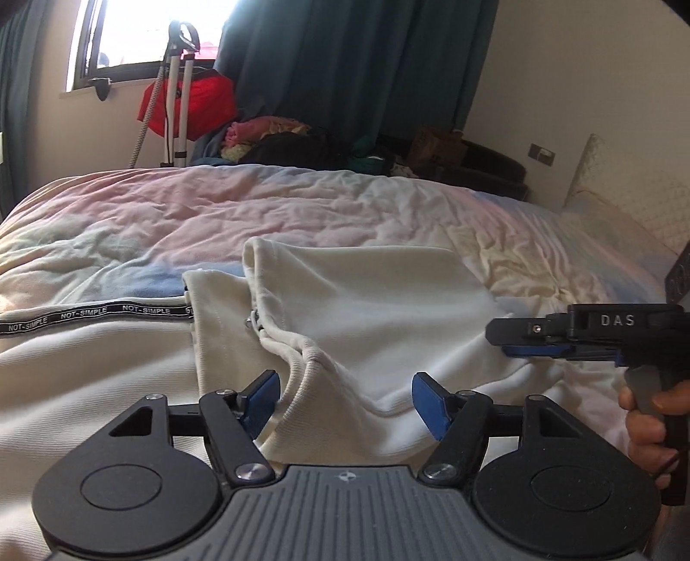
the point at (316, 32) camera distance = 1.16 m
the point at (537, 96) depth (from camera) = 1.30 m
estimated 3D distance, the point at (316, 32) to the point at (283, 28) = 0.17 m
